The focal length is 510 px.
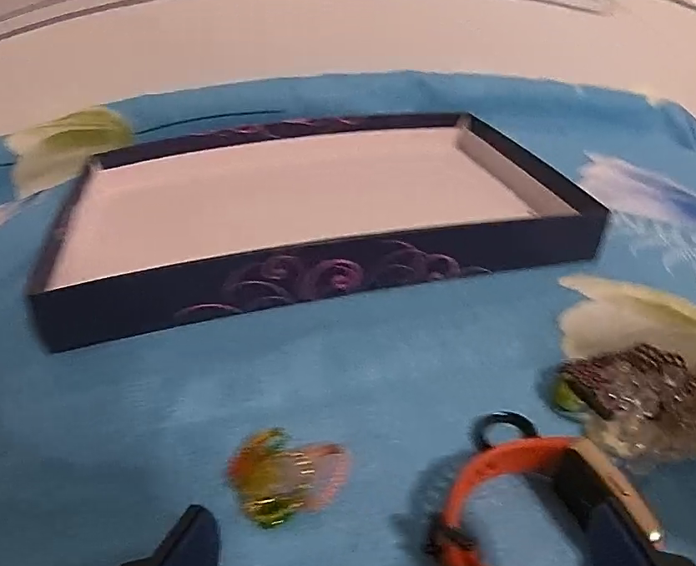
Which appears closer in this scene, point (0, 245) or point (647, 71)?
point (0, 245)

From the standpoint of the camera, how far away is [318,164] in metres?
0.373

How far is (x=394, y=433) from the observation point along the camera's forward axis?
0.173 meters

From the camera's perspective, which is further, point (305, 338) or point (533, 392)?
point (305, 338)

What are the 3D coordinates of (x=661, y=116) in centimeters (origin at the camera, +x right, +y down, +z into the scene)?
(38.7, -23.1, 54.5)

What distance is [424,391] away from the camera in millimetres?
190

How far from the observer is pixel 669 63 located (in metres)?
0.531

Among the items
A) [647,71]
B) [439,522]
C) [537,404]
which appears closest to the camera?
[439,522]

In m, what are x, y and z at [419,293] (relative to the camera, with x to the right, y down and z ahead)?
(0.034, 0.005, 0.242)

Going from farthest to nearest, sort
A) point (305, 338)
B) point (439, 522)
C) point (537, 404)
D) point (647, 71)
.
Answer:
point (647, 71) > point (305, 338) > point (537, 404) > point (439, 522)

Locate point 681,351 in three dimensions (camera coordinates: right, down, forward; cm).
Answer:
(15.9, 2.8, 20.8)

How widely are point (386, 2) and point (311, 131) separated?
0.173m

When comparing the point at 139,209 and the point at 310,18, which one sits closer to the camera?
the point at 139,209

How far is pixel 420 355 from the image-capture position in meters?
0.206

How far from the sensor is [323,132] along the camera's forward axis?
38.3cm

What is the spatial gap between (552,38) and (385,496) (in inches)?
20.59

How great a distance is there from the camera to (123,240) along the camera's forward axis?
28.9 centimetres

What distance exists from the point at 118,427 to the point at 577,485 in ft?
0.532

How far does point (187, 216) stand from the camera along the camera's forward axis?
30.9cm

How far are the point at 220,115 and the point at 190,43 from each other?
76 millimetres

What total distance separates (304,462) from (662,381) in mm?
146

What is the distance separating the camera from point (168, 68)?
41.8 cm

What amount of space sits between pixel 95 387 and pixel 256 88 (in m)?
0.328
